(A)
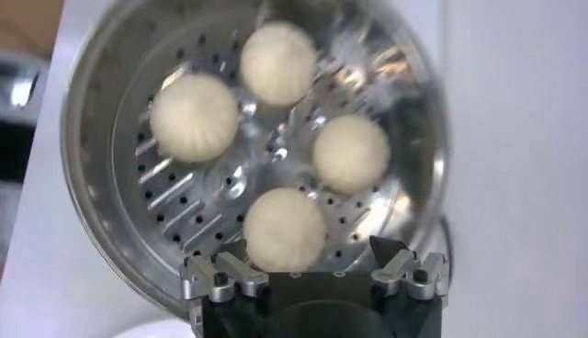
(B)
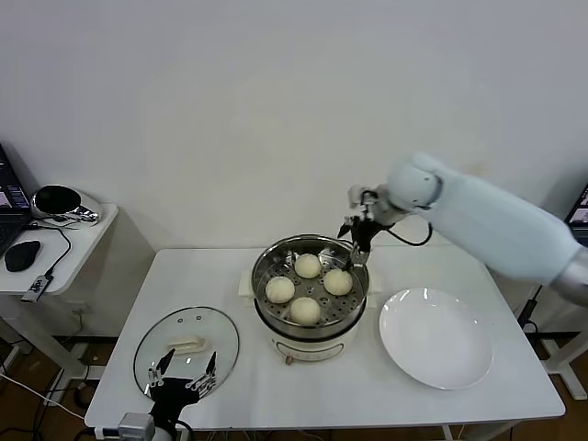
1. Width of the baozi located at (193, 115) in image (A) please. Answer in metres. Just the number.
0.073
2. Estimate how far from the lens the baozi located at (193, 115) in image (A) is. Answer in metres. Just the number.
0.245
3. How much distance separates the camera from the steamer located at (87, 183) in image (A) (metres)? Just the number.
0.203
